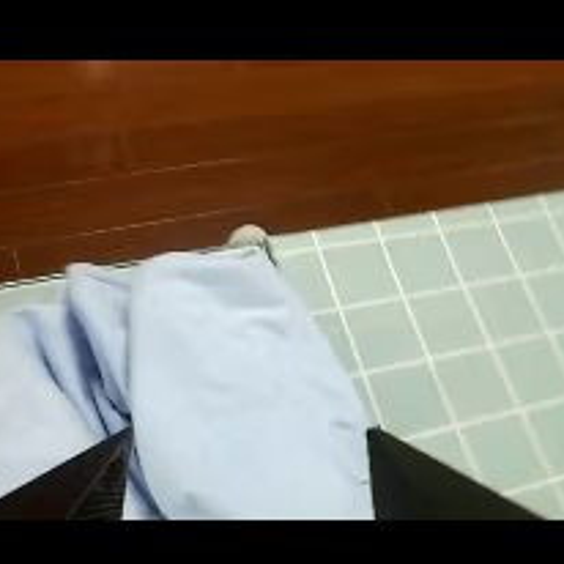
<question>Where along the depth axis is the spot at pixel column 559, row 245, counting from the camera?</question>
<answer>540 millimetres</answer>
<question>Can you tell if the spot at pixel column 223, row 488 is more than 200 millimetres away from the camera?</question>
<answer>Yep</answer>
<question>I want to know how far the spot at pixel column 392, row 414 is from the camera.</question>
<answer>431 millimetres</answer>
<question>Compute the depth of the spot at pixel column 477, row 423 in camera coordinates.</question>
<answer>443 millimetres</answer>
